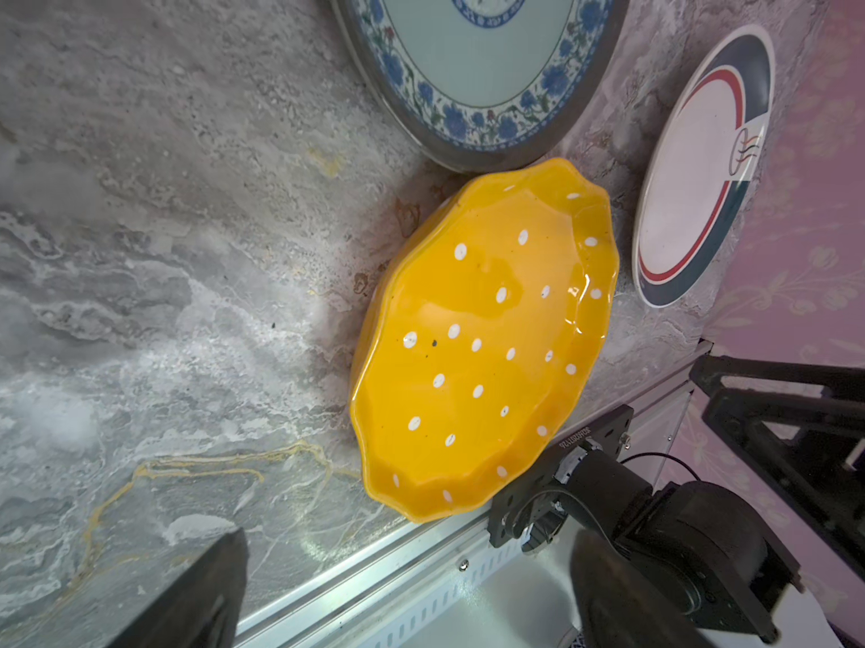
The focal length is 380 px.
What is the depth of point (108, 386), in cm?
12.6
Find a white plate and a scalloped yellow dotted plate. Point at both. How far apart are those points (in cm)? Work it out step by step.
White plate: pixel (717, 126), depth ~ 29.5 cm
Scalloped yellow dotted plate: pixel (482, 336), depth ~ 21.6 cm
Offset across the image ~ 24.9 cm
Depth offset = 29.5 - 21.6 = 7.9 cm
Total distance = sqrt(offset across the image**2 + depth offset**2) = sqrt(24.9**2 + 7.9**2) = 26.1 cm
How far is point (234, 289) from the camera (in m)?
0.138
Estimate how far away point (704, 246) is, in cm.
34.6
